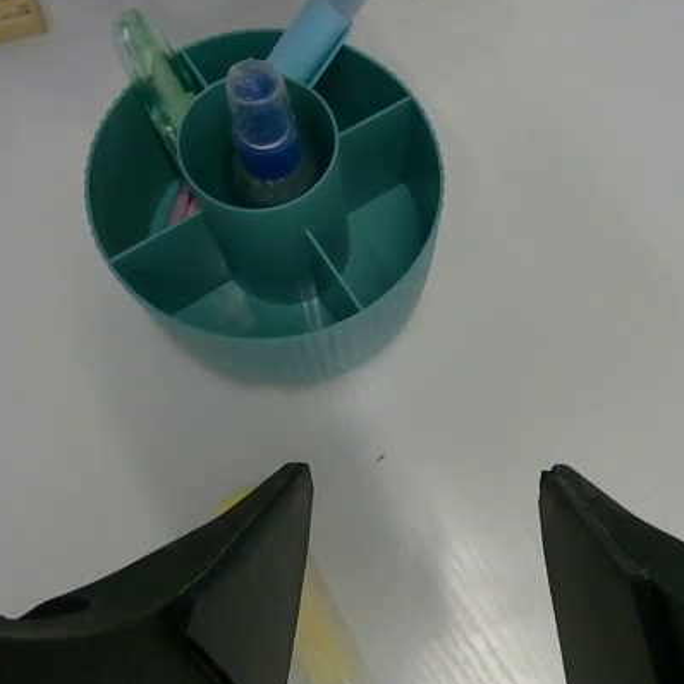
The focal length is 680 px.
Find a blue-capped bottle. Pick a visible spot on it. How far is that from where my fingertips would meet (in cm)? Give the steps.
Where the fingertips would meet: at (424, 483), depth ≈ 14.9 cm
Blue-capped bottle: at (274, 162), depth ≈ 24.6 cm
Forward = object depth - fingertip depth = 24.6 - 14.9 = 9.7 cm
Right of the fingertips ≈ -5.7 cm
Down from the fingertips ≈ -10.3 cm
Straight-line distance = √(forward² + right² + down²) = √(9.7² + (-5.7)² + (-10.3)²) = 15.3 cm
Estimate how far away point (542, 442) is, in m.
0.357
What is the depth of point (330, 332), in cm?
27.2
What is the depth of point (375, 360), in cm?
36.1
